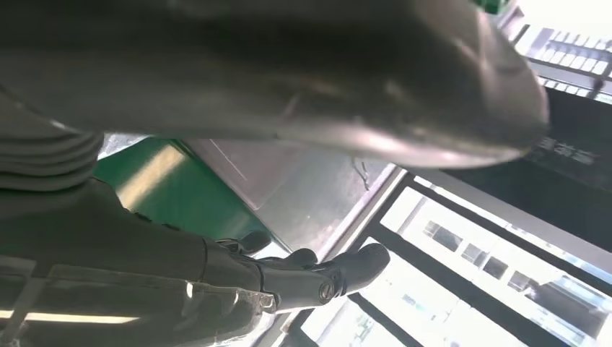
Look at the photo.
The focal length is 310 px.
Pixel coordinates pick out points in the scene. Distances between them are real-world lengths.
- How far from the point at (602, 150) is the point at (539, 179)? Use a full sentence.
- A straight line from the point at (539, 179) to the point at (602, 150) would be 6.0 centimeters long.
- How far into the scene is the point at (610, 220), counting from the camera? Use a full sentence.
- The picture puts the point at (610, 220) at a depth of 24.8 centimeters.
- Is the point at (602, 195) more than 20 centimeters from where the picture was taken? Yes or no?
- yes
- What's the depth to the point at (602, 150)? Use a full sentence.
- The distance between the lens and the point at (602, 150) is 27.6 centimeters.
- What's the range from the camera to the point at (602, 169)? Use a full sentence.
- The point at (602, 169) lies at roughly 26.8 centimeters from the camera.
- depth from camera for the point at (556, 170)
Use a full sentence.
- The range from the camera to the point at (556, 170) is 27.9 centimeters.
- Is distance camera to the point at (539, 179) smaller than 10 centimeters? Yes or no?
- no
